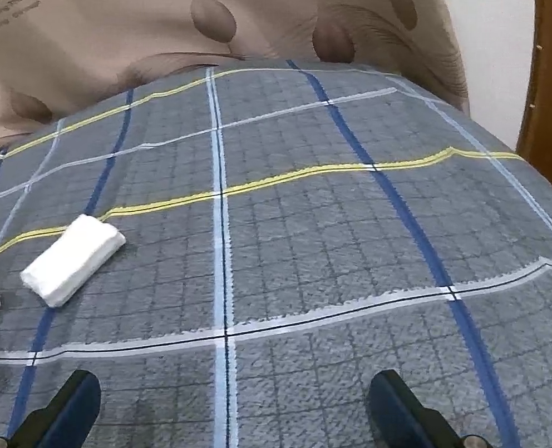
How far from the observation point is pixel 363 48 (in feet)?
1.452

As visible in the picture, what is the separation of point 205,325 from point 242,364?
1.07 inches

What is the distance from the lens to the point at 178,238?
0.633 feet

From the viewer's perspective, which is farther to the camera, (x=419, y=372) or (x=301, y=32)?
(x=301, y=32)

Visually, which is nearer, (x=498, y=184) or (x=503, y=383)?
(x=503, y=383)

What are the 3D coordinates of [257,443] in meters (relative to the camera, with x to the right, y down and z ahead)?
(-0.005, 0.074, 0.099)

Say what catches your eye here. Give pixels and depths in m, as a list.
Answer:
- plaid blanket (348, 288): 0.149 m

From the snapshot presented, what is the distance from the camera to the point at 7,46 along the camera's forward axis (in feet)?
0.999

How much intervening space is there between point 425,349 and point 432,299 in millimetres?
26

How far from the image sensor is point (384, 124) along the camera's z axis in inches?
10.44

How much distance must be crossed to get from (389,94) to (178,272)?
0.837 ft

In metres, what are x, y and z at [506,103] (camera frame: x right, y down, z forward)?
(0.463, -0.258, 0.542)

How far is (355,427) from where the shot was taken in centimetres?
10.0

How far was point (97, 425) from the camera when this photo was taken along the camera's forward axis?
0.346ft

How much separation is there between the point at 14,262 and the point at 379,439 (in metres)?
0.253

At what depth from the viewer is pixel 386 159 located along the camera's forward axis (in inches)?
9.01

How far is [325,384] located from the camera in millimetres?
115

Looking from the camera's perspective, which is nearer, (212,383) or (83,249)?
(212,383)
